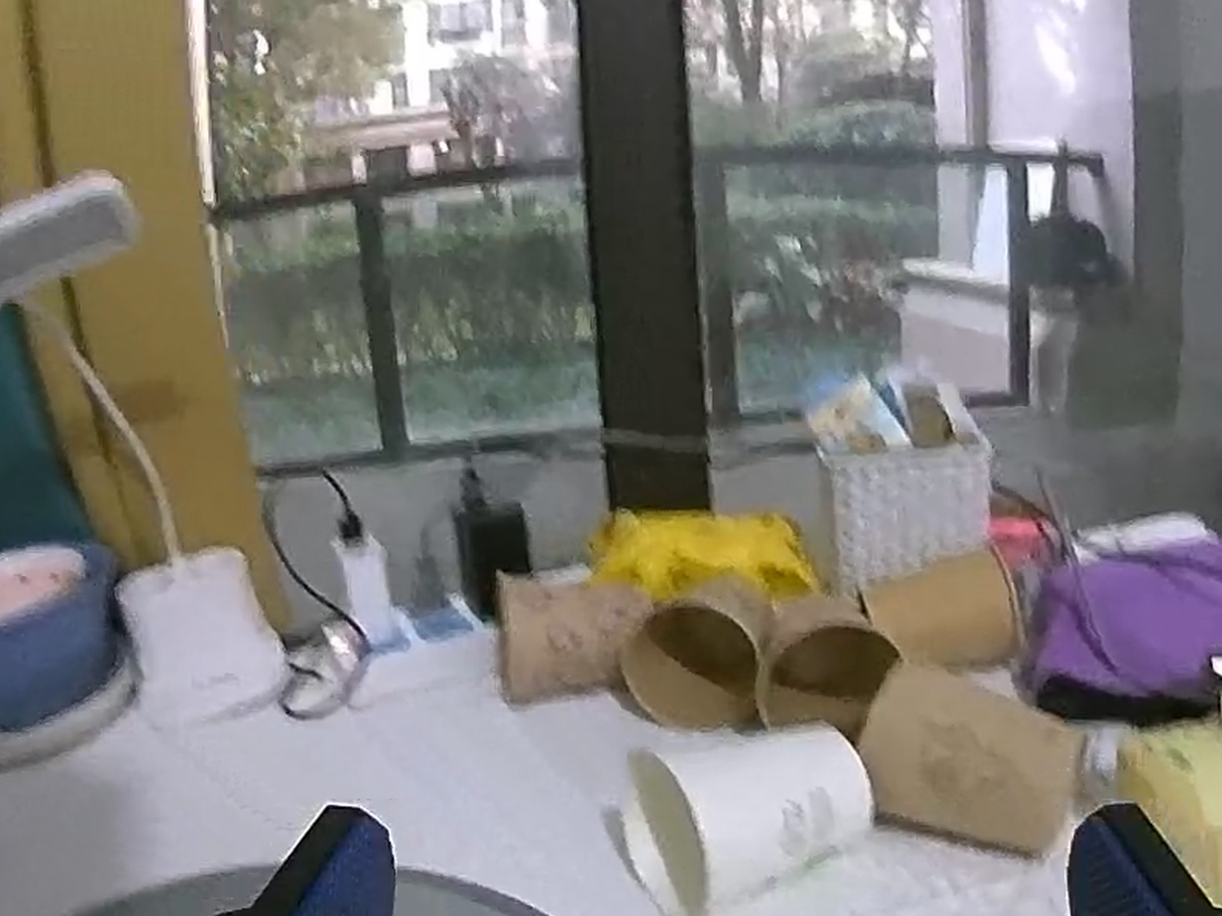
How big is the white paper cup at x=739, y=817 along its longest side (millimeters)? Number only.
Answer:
103
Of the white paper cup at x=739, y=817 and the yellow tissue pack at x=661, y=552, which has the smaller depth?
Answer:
white paper cup
